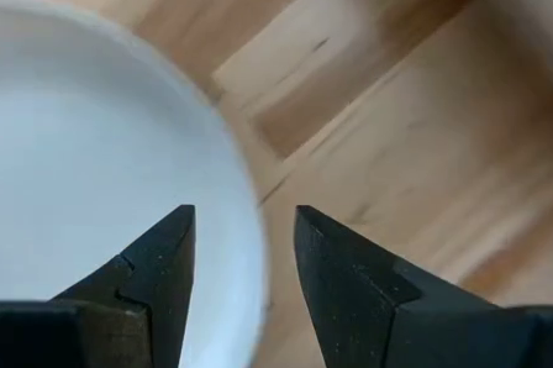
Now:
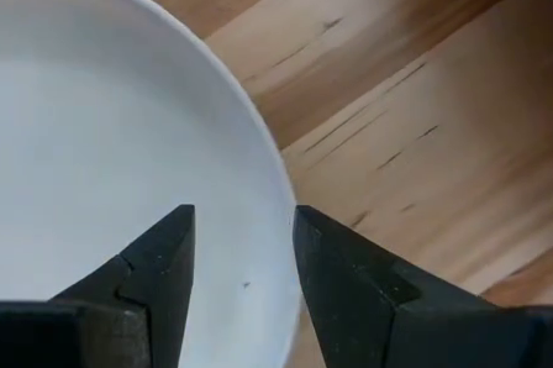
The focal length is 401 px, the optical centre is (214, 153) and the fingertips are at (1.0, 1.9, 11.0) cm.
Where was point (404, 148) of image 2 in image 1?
[394, 141]
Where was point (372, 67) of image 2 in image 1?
[358, 76]
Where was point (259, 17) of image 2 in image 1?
[260, 46]
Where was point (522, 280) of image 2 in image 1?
[503, 258]
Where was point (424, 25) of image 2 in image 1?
[399, 36]
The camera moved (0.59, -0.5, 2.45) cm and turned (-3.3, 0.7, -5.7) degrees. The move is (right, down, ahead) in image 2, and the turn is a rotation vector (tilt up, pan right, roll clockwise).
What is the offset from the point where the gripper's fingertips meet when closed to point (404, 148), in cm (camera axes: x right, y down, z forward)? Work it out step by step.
In image 1: (394, 141)
Lens distortion: small
With the camera's turn undone = (394, 141) rotated by (3.3, -0.7, 5.7) degrees = (390, 136)
Disparity in x = 390 - 404 = -14 px
Pixels from centre = 390 - 214 = 176 px
Depth = (focal length * move right - pixels from centre * move ahead) / disparity = (401 * 0.59 - 176 * 2.45) / (-14) = (236.59 - 431.2) / (-14) = -194.61 / (-14) = 13.9 cm
Right of the camera = (x - centre x) * depth / focal length = (404 - 214) * 13.9 / 401 = 6.6 cm
Down from the camera = (y - centre y) * depth / focal length = (148 - 153) * 13.9 / 401 = -0.2 cm
Offset = (right, down, depth) - fingertips = (6.6, -0.2, 13.9) - (1.0, 1.9, 11.0) = (5.6, -2.1, 2.9) cm
Would closing now pinch that exact spot? no
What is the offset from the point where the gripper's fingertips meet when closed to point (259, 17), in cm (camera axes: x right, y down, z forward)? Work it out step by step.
In image 1: (260, 46)
Lens distortion: small
With the camera's turn undone = (260, 46) rotated by (3.3, -0.7, 5.7) degrees = (267, 26)
Disparity in y = 26 - 17 = 9 px, too small to triangulate
Depth ≈ 13.4 cm
Right of the camera = (x - centre x) * depth / focal length = (259 - 214) * 13.4 / 401 = 1.5 cm
Down from the camera = (y - centre y) * depth / focal length = (17 - 153) * 13.4 / 401 = -4.5 cm
Offset = (right, down, depth) - fingertips = (1.5, -4.5, 13.4) - (1.0, 1.9, 11.0) = (0.5, -6.4, 2.4) cm
Would closing now pinch that exact spot? no
